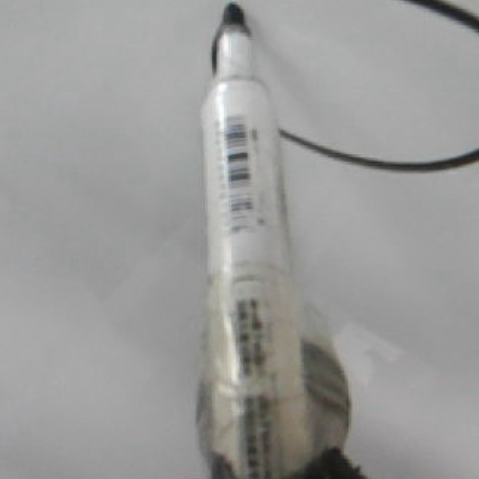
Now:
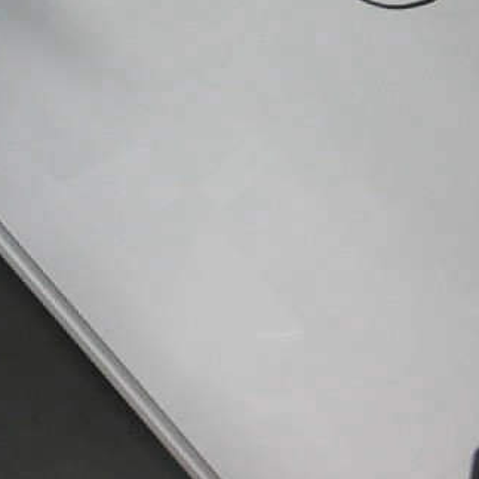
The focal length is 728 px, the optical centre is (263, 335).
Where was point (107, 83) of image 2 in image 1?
[14, 358]
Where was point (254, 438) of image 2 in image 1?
out of view
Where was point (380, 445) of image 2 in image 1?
out of view
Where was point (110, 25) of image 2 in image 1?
out of view
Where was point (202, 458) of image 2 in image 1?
out of view
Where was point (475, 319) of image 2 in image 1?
out of view
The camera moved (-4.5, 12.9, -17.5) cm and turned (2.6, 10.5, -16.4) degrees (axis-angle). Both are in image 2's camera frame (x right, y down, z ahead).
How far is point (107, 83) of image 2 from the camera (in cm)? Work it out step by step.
In image 1: (14, 358)
Lens distortion: small
With the camera's turn undone = (14, 358) rotated by (-2.6, -10.5, 16.4) degrees = (-146, 297)
Shift in x = -146 - 107 = -253 px
Pixels from centre = -146 - 263 = -409 px
Depth = (focal length * move right - pixels from centre * move ahead) / shift = (728 * (-4.5) - (-409) * (-17.5)) / (-253) = (-3276 - 7157.5) / (-253) = -10433.5 / (-253) = 41.2 cm
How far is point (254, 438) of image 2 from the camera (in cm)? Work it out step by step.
In image 1: out of view, so can't triangulate
Estimated depth ~ 45.7 cm
